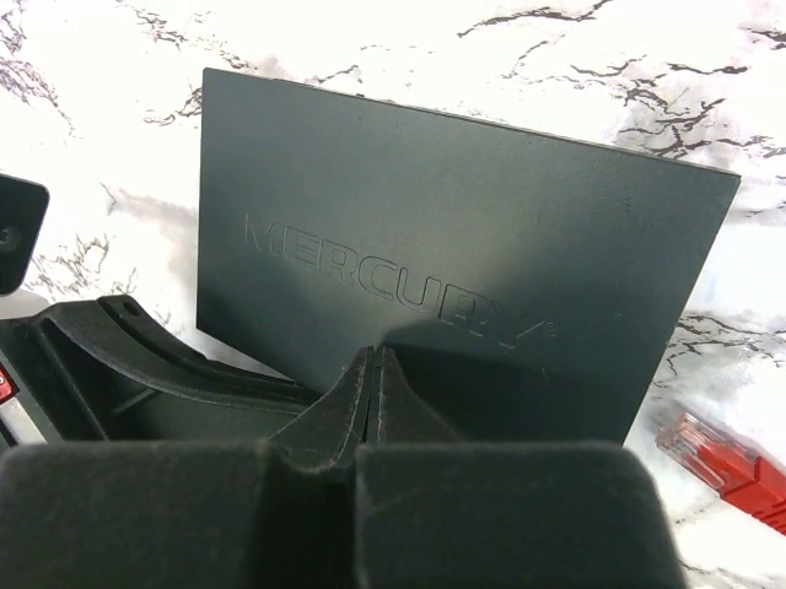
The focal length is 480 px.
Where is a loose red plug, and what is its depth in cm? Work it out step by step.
Pixel: (725, 460)
Edges: (716, 491), (745, 446)
Span in pixels = sqrt((745 - 716)^2 + (491 - 446)^2) = 54 px
Physical span ≈ 1.5 cm
Distance from the camera = focal length * physical span / span in pixels = 480 * 1.5 / 54 = 13.3 cm
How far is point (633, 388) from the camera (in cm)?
12.0
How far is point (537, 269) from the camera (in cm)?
12.1
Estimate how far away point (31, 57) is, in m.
0.248
